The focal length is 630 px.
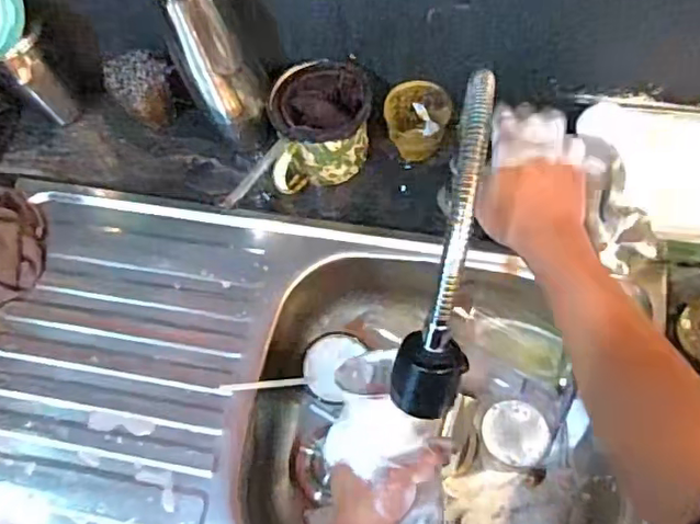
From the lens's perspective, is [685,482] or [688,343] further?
[688,343]

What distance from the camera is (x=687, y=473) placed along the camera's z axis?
1.200ft

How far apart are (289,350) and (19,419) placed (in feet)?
0.957

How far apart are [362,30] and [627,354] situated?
0.407 meters

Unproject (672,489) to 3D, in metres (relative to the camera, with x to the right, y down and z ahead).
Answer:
(0.191, 0.135, 0.372)

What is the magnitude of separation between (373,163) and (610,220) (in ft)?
0.893

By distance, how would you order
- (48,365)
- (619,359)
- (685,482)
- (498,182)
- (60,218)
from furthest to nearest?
(60,218)
(48,365)
(498,182)
(619,359)
(685,482)

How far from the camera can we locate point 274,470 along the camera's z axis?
2.269 feet

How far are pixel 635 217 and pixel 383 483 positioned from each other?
0.327 metres

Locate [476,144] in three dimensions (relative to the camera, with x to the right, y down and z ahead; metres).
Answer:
(0.080, -0.074, 0.397)

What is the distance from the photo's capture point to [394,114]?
711 millimetres

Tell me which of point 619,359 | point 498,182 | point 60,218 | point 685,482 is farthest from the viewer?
point 60,218

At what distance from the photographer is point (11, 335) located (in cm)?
69.3

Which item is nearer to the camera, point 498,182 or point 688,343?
point 498,182

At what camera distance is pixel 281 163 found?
660mm

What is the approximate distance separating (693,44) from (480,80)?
1.222 ft

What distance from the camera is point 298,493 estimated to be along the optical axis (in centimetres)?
70.1

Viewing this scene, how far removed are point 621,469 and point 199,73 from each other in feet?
1.693

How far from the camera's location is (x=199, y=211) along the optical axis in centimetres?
77.5

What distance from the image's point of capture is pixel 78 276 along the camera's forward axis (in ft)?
2.357

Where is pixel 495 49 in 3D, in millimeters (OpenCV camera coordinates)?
(158, -231, 683)

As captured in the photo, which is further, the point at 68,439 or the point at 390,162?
the point at 390,162

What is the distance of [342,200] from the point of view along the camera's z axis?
2.414 feet
